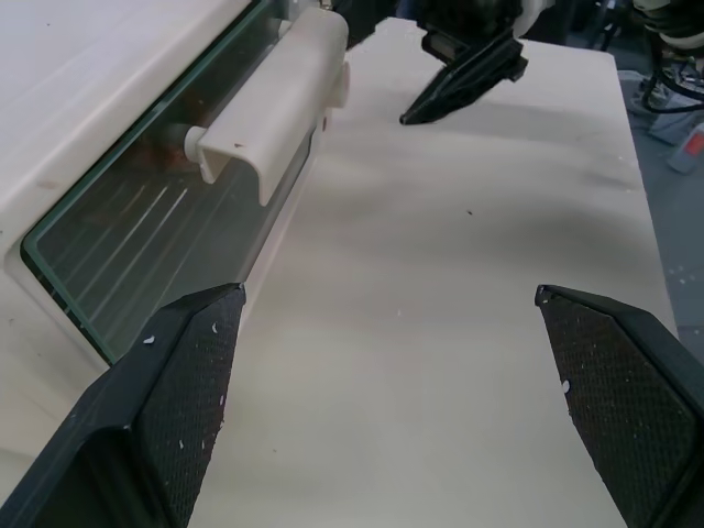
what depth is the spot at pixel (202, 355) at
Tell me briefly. Its depth is about 7.8cm.
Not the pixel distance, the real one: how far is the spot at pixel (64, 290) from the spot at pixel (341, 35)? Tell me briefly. Around 17.7cm, point to point.
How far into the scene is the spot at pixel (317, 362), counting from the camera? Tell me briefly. 27.3cm.
